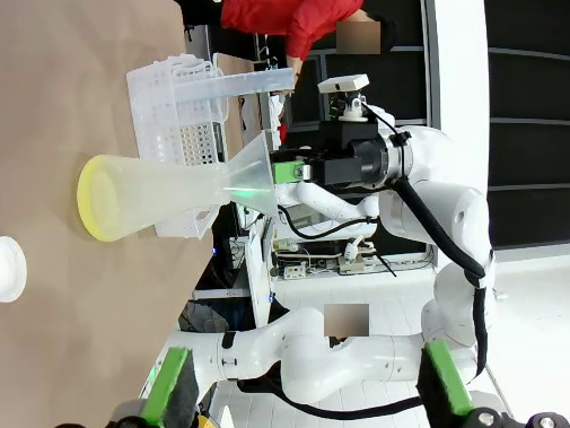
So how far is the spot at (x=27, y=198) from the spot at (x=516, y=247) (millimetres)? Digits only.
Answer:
5511
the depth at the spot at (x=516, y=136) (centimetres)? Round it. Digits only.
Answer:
423
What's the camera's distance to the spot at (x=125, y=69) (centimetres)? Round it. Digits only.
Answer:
56
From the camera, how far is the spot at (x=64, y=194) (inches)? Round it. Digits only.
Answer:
15
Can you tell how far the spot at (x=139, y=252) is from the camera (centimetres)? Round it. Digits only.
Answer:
57
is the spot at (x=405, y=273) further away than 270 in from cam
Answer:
Nope
